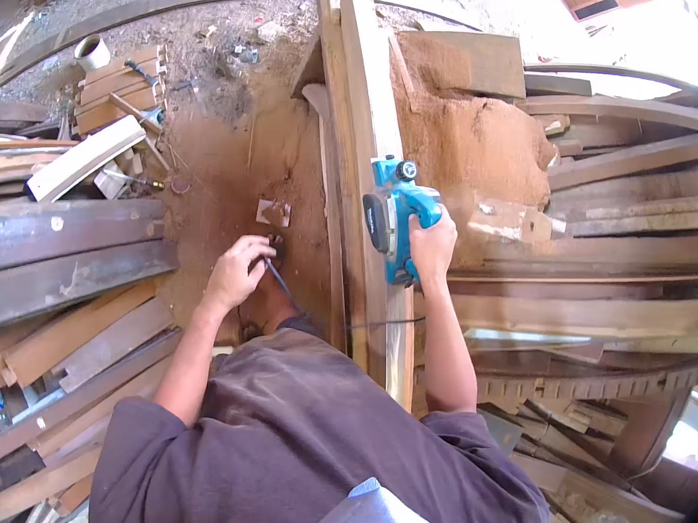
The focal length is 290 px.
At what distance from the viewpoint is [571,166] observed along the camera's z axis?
1039 mm

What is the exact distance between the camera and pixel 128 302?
35.62 inches

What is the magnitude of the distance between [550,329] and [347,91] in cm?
110.8

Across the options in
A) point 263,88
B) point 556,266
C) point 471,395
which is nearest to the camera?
point 471,395

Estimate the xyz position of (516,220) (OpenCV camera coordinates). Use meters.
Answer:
(0.640, -0.149, 0.971)

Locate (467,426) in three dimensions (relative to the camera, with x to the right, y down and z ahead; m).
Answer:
(0.173, 0.231, 0.340)

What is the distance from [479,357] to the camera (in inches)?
48.24

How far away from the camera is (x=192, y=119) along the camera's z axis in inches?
44.01

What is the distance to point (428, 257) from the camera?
47.0 centimetres

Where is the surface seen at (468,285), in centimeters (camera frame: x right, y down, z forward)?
(48.8, 10.0, 112.0)

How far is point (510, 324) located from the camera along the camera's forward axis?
99.0 centimetres

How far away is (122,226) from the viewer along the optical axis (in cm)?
85.3

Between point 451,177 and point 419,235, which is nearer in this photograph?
point 419,235

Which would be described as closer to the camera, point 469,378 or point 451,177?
point 469,378

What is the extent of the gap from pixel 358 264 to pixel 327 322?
0.670 m

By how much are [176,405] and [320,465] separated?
290 mm

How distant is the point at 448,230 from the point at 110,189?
124.7 cm

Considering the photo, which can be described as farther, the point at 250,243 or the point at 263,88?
the point at 263,88

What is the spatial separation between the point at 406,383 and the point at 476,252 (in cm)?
64.8

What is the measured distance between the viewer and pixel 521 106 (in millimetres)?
1039

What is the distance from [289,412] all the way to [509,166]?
1.090 metres

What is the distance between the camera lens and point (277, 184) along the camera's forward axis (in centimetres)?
129.8

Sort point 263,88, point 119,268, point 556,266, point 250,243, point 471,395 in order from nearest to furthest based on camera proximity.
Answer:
point 471,395
point 250,243
point 119,268
point 556,266
point 263,88
